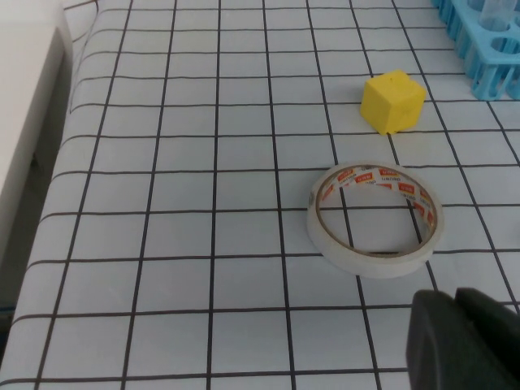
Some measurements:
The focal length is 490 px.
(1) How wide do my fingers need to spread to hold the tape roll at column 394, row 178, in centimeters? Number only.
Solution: 9.8
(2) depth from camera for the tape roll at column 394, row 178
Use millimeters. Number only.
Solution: 396
